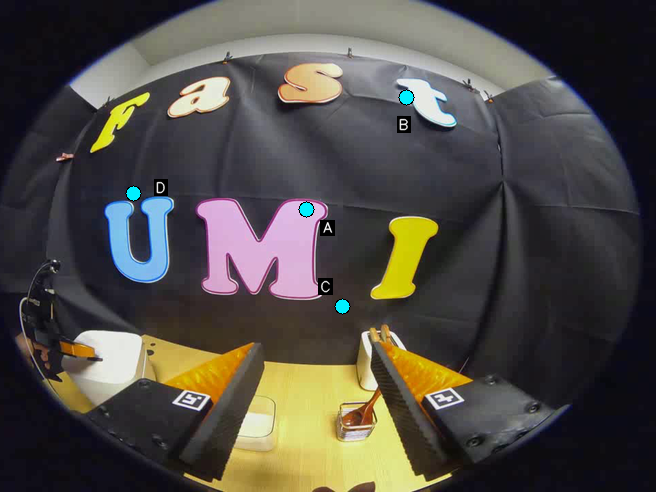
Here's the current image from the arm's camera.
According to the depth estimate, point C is 63.7 centimetres from the camera.
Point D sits 46.0 centimetres from the camera.
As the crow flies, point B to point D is 96.1 centimetres.
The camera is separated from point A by 55.3 centimetres.
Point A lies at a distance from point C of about 33.8 centimetres.
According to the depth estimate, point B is 55.0 centimetres from the camera.
